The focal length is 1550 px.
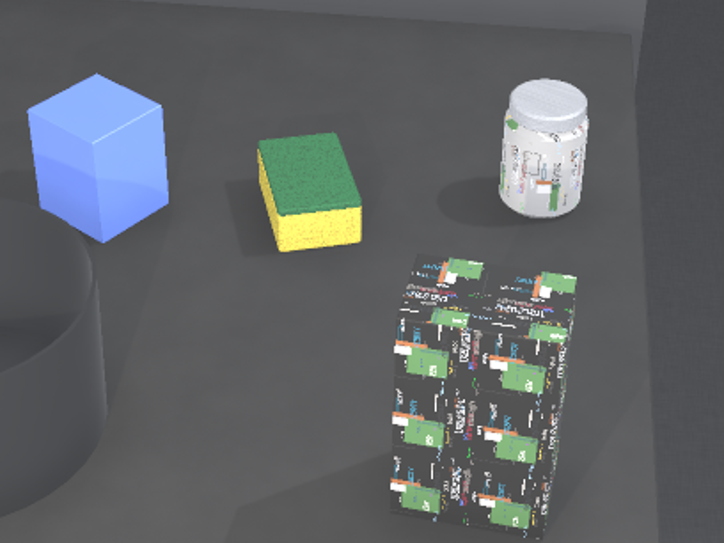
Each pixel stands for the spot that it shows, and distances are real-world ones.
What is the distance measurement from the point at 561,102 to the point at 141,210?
34.2 cm

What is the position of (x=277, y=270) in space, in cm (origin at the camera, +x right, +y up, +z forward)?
(-6.4, 0.1, 118.3)

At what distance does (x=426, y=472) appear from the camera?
95.8cm

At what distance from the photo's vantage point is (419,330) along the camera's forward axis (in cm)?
89.0

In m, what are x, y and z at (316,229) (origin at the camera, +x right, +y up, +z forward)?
(-0.035, 0.032, 1.193)

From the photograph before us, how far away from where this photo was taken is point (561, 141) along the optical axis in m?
1.188

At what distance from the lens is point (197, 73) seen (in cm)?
141.1

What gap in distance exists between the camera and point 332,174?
3.980ft

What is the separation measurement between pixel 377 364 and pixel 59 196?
0.987 feet

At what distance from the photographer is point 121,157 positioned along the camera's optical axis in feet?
3.872

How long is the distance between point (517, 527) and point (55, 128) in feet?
1.540

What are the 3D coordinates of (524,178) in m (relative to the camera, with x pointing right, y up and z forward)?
(0.128, 0.073, 1.214)

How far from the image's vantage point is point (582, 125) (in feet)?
3.942

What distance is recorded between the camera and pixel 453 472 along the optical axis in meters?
0.953

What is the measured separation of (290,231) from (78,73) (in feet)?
1.100

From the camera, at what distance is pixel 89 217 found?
1200mm
